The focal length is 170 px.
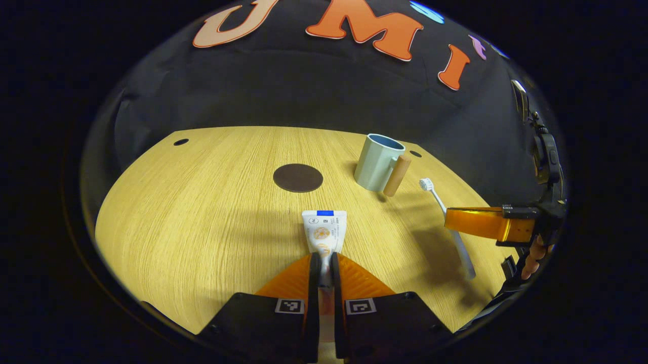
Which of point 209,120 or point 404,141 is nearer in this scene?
point 209,120

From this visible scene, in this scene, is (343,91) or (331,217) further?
(343,91)

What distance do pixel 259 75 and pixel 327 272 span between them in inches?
24.55

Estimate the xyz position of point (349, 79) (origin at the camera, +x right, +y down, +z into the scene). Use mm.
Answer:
(91, -441, 462)

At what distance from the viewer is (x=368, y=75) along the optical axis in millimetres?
449

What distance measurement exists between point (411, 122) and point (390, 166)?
506 millimetres

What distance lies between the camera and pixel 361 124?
0.624 m

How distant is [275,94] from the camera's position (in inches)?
18.57

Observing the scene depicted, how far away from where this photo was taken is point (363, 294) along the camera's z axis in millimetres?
75

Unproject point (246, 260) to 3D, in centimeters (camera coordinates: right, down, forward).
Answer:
(-10.9, 11.9, 18.7)

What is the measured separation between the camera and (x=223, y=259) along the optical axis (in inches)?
6.97

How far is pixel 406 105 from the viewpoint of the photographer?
0.552 meters

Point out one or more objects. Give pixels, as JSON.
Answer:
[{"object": "pale blue cup", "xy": [377, 162]}, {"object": "wooden table", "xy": [202, 212]}, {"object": "dark round coaster", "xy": [297, 178]}, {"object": "white toothbrush", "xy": [463, 253]}, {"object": "white toothpaste tube", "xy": [324, 230]}]

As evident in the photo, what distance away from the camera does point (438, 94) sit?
1.606 ft

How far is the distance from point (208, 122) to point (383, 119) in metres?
0.754

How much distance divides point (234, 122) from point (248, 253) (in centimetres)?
59.4

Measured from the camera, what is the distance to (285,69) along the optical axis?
0.395 m

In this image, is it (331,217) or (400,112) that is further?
(400,112)
